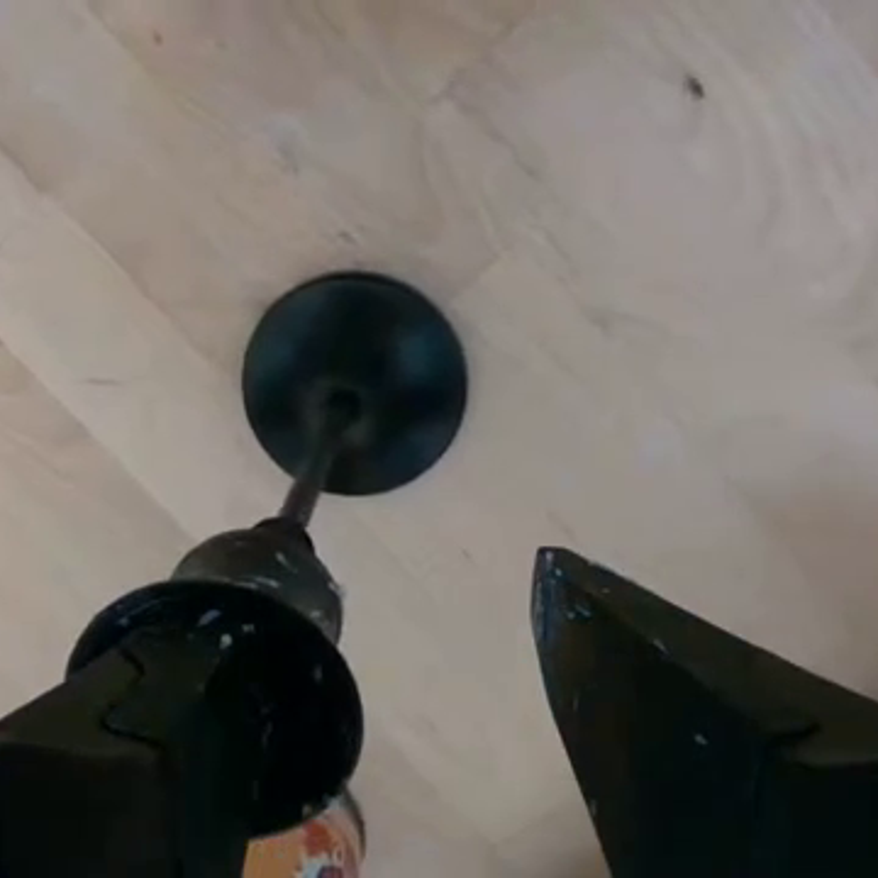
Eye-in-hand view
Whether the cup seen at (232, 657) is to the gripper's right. no
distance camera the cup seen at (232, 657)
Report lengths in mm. roughly 76 millimetres
